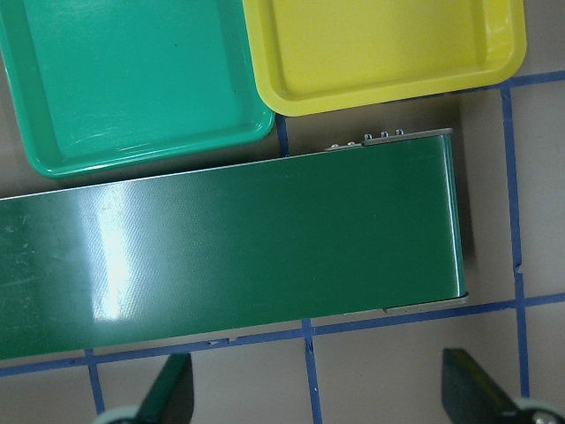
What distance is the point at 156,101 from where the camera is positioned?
0.424 metres

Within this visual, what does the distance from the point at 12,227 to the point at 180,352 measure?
211mm

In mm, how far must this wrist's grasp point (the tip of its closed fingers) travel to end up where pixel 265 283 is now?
219

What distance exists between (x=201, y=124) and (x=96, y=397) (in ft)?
1.078

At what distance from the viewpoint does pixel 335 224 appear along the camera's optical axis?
14.65 inches

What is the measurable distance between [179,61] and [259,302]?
255 mm

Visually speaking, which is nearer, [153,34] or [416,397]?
[153,34]

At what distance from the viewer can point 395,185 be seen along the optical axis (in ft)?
1.208

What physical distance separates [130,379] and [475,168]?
44.3 centimetres

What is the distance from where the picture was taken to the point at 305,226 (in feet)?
1.221

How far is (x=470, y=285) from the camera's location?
45.0cm

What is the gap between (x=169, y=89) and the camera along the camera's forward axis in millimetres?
422

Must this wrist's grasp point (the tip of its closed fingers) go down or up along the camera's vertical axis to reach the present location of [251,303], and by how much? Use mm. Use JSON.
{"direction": "down", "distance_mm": 27}

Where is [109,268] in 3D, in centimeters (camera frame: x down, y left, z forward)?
(5.2, 16.1, 37.7)

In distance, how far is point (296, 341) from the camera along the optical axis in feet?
1.497

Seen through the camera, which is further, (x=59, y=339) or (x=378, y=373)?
(x=378, y=373)

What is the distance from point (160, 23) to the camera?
1.361 ft

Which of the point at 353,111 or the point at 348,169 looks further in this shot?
the point at 353,111

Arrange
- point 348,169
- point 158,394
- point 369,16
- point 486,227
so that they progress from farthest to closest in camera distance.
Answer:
point 486,227 → point 369,16 → point 348,169 → point 158,394

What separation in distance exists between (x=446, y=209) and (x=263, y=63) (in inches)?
8.60

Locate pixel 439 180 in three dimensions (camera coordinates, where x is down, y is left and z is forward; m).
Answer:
(-0.028, -0.139, 0.368)

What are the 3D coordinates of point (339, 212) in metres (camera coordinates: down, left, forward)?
(0.000, -0.050, 0.371)

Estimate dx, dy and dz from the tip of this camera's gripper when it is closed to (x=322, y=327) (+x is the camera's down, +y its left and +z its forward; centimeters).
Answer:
(7.0, -3.1, 29.4)

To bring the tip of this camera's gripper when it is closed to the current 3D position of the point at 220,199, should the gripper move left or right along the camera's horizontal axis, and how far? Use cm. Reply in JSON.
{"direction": "left", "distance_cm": 6.9}

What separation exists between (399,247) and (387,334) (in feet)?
0.433

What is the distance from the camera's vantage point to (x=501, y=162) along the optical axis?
1.425 ft

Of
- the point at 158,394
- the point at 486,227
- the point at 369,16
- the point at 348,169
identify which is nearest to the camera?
the point at 158,394
